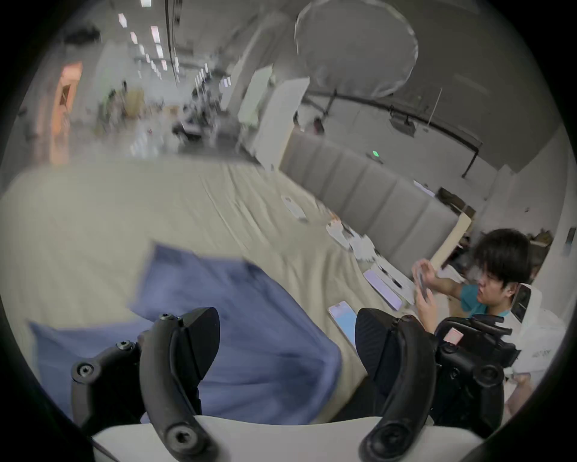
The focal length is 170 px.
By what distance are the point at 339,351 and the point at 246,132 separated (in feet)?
15.067

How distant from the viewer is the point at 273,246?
0.486m

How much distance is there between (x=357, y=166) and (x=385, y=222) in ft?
0.982

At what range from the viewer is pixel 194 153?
257.2 centimetres

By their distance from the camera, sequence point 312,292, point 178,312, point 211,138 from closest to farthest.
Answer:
point 178,312 < point 312,292 < point 211,138

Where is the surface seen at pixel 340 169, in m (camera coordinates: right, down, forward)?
(0.267, -0.325, 0.832)

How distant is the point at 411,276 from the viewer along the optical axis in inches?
24.06

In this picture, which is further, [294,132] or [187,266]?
[294,132]

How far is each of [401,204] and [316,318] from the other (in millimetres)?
602

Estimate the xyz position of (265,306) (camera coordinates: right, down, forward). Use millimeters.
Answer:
(-46, 146, 315)

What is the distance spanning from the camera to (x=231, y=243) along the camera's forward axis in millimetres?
422

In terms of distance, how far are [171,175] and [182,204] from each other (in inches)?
10.04

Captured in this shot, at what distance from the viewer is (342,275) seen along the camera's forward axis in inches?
19.44

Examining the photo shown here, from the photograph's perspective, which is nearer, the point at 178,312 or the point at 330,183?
the point at 178,312

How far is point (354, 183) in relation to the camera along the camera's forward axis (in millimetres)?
785

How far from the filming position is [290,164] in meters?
1.090

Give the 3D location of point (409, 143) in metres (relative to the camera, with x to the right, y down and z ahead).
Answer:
(4.315, -3.153, 4.626)

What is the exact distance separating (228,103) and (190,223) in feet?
18.685

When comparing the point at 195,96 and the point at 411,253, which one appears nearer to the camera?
the point at 411,253

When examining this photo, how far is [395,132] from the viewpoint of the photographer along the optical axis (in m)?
4.810

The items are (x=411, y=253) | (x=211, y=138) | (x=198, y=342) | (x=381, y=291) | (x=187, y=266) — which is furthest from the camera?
(x=211, y=138)

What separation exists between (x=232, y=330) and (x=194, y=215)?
1.126 ft

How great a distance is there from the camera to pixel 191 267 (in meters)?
0.312
